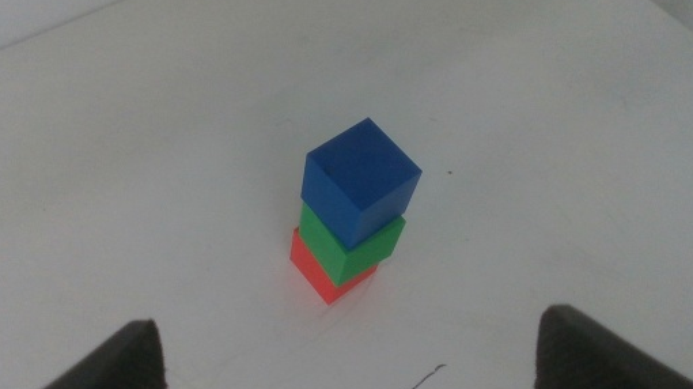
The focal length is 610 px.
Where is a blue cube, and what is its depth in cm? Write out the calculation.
Position in the image: (363, 173)
Edges: (318, 216), (396, 147)
Apparent span = sqrt((396 - 318)^2 + (216 - 147)^2) = 104 px
Physical span: about 6.9 cm
Depth = focal length * physical span / apparent span = 610 * 6.9 / 104 = 40.5 cm
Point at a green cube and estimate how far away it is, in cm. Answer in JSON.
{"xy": [344, 261], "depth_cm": 41.4}
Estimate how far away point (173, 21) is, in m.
0.655
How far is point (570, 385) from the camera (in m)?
0.104
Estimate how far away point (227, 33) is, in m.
0.657
